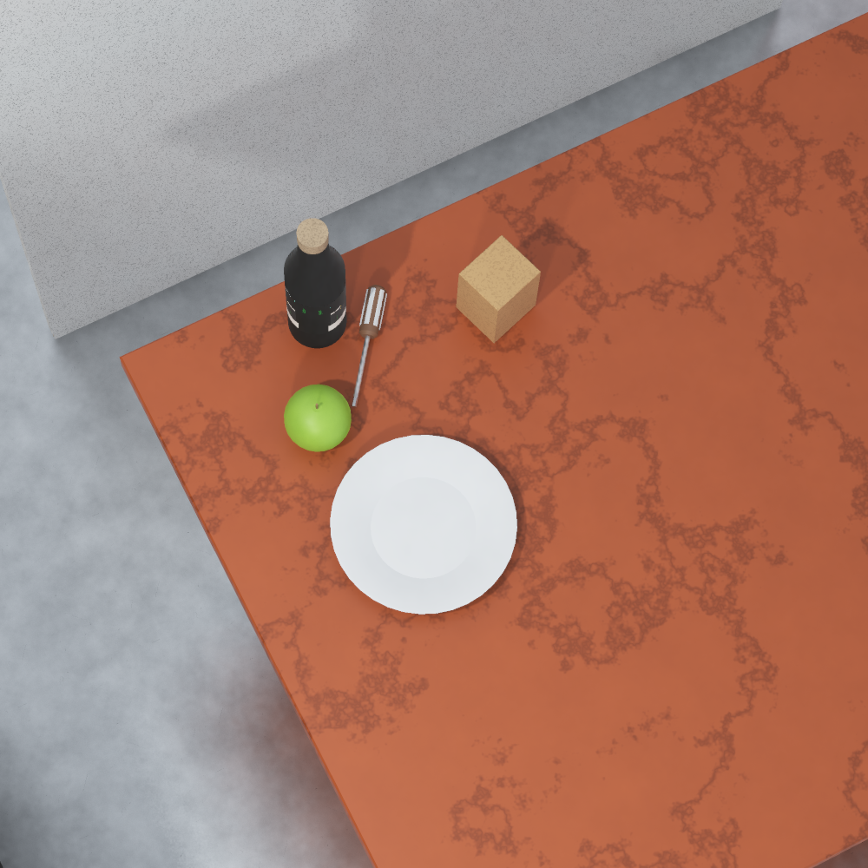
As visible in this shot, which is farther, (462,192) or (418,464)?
(462,192)

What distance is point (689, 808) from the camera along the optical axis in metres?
2.551

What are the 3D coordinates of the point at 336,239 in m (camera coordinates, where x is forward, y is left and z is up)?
(3.554, 0.131, 0.262)

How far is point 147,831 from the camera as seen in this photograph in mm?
3294

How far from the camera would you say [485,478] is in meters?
2.638

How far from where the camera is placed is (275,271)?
11.605ft

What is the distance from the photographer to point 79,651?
3365 millimetres

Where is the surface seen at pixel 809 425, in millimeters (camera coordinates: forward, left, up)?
(2679, -381, 8)

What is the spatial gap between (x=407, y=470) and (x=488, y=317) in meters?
0.173

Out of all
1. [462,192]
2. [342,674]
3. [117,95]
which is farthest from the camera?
[462,192]

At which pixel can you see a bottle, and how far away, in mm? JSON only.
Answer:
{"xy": [315, 287], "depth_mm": 2551}

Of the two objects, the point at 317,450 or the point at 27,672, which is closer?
the point at 317,450

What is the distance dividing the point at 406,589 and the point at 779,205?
1.877ft

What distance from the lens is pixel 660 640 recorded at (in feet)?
8.544

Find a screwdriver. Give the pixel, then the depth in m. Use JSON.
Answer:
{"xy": [369, 327], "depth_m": 2.681}

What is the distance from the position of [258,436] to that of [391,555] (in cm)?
18.4

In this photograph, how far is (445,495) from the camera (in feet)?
8.671

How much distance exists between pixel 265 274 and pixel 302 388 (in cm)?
92.4

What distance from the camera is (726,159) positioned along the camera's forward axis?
2.771m
